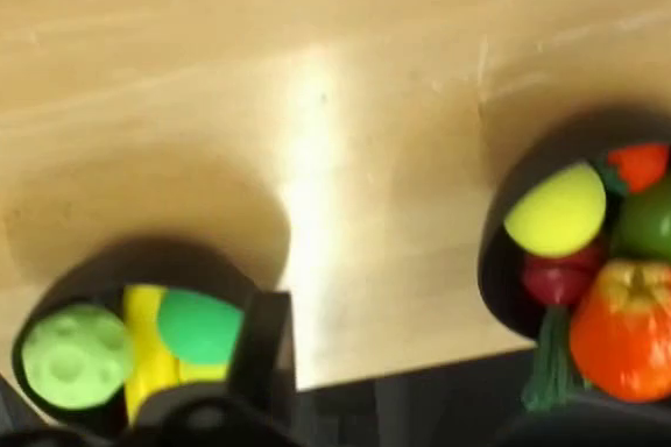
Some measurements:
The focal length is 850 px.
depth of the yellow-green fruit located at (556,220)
478 mm
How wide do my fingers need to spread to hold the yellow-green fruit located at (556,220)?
58 mm
